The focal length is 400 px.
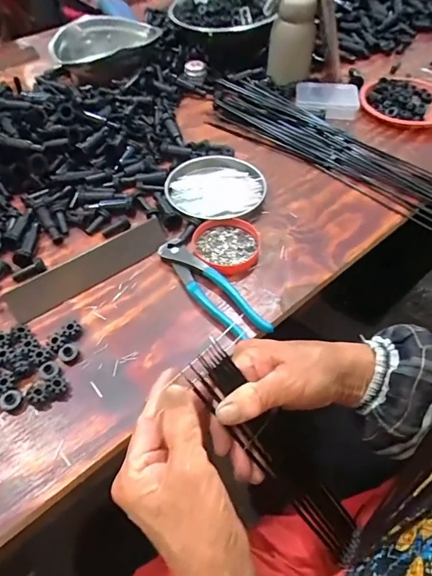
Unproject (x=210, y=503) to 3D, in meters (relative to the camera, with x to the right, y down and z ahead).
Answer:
(-0.003, 0.126, 0.232)

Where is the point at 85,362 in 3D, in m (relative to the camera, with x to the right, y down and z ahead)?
(-0.130, 0.074, 0.394)

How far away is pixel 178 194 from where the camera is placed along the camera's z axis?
56.0 centimetres

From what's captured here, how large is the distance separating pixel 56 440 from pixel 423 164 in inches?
26.83

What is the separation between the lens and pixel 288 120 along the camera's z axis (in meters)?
0.643

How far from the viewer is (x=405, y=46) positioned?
2.729ft

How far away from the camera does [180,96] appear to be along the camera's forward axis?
2.378ft

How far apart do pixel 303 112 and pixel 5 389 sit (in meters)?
0.583

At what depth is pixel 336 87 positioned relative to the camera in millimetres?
690

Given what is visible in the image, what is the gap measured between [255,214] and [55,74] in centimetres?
52.8

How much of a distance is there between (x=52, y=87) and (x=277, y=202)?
17.48 inches

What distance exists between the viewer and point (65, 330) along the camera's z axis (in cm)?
40.8

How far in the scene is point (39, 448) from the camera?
0.347 m

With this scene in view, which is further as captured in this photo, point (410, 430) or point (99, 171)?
point (99, 171)

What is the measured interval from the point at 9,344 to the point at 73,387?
8.1cm

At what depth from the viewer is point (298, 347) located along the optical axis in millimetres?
319

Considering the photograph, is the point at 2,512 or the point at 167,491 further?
the point at 2,512

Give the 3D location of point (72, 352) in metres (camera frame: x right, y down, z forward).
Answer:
(-0.144, 0.064, 0.396)

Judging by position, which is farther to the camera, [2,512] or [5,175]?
[5,175]

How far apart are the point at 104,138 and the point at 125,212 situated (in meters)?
0.154

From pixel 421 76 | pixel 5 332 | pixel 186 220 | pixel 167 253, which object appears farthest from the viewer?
pixel 421 76

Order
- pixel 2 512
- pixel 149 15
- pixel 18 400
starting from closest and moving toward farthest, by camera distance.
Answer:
pixel 2 512, pixel 18 400, pixel 149 15

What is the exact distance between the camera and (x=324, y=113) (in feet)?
2.141
